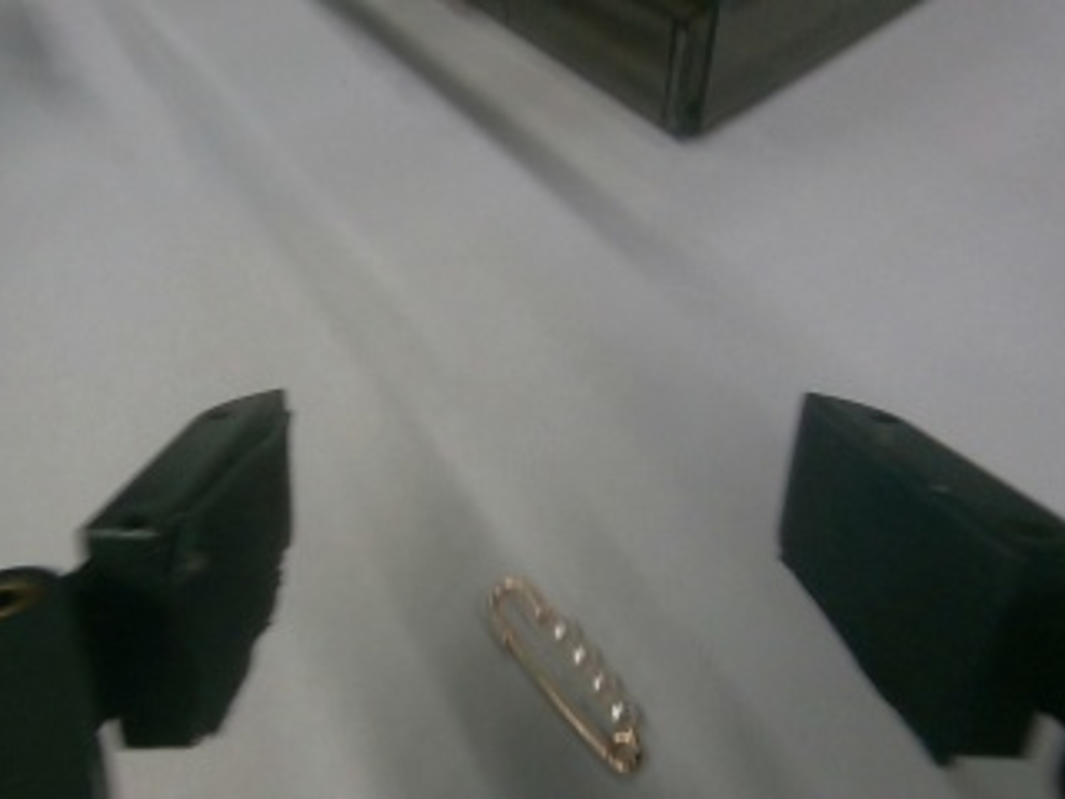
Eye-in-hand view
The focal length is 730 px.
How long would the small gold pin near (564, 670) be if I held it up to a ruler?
0.039 m
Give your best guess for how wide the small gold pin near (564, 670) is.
0.012 m
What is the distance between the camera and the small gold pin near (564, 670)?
0.131 m
